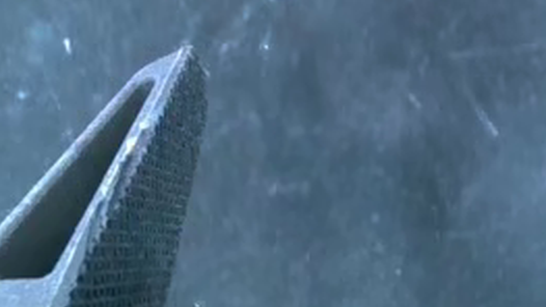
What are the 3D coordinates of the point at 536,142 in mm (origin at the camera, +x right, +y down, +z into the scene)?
(86, -3, 208)

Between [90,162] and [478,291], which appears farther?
[478,291]

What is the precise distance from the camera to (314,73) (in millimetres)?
222

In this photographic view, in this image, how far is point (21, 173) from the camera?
231 mm

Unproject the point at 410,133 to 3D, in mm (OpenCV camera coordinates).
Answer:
(45, -6, 215)

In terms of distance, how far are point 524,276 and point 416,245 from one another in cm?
3.5

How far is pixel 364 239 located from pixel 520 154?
0.057m

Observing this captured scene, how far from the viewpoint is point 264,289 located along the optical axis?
216 mm

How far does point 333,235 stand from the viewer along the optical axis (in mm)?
215

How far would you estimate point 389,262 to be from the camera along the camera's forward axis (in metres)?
0.211

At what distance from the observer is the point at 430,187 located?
0.212m

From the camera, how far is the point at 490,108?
0.695 feet

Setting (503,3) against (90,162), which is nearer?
(90,162)

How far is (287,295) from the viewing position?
21.4 centimetres

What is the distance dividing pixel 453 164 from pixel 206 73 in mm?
86

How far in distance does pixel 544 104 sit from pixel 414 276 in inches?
2.76

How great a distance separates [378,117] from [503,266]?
62mm

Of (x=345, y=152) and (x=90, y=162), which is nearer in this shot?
(x=90, y=162)

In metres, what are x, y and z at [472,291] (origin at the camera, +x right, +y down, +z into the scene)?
(0.062, 0.043, 0.206)

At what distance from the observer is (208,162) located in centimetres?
22.3

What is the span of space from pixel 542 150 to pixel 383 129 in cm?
5.3
